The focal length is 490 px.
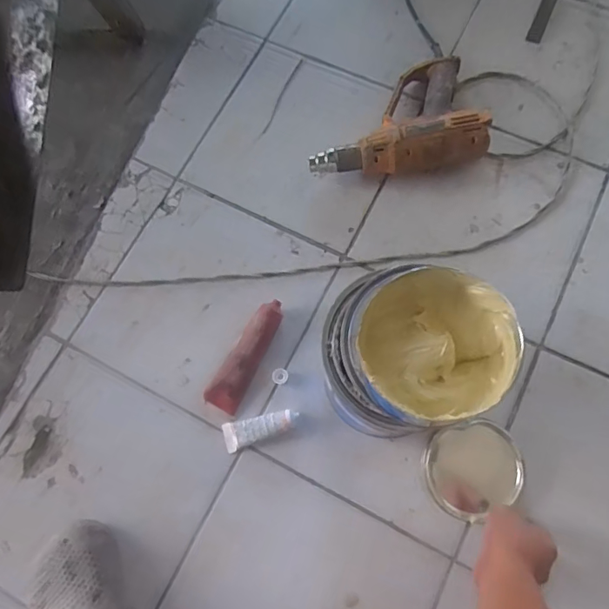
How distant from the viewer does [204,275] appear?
2.465 ft

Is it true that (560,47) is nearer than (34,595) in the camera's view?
No

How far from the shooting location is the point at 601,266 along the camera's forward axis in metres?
0.726

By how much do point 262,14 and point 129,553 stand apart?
2.982ft

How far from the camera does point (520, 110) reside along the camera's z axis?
80.7cm

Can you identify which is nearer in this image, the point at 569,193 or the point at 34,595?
the point at 34,595

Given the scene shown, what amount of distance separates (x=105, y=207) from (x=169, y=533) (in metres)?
0.500

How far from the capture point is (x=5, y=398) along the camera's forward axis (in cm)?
71.4

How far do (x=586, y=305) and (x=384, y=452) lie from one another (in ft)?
1.187

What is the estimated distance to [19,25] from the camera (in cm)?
10.9

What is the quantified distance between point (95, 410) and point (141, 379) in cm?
7.5

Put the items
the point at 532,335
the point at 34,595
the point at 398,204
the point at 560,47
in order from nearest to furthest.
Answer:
the point at 34,595
the point at 532,335
the point at 398,204
the point at 560,47

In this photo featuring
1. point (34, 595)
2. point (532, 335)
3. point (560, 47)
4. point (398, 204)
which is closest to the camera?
point (34, 595)

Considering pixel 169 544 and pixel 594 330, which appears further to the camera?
pixel 594 330

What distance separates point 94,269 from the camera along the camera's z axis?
76.1 cm

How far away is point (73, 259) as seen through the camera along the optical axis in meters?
0.767

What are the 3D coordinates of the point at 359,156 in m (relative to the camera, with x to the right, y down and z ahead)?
(0.083, -0.223, 0.743)

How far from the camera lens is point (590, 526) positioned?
2.081 ft

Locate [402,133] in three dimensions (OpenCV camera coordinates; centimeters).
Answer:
(14.2, -24.8, 71.7)

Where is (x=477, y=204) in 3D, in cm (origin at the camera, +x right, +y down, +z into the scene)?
(26.8, -15.6, 76.6)

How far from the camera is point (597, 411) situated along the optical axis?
670mm

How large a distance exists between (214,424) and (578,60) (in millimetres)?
836

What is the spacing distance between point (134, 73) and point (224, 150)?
23.6cm
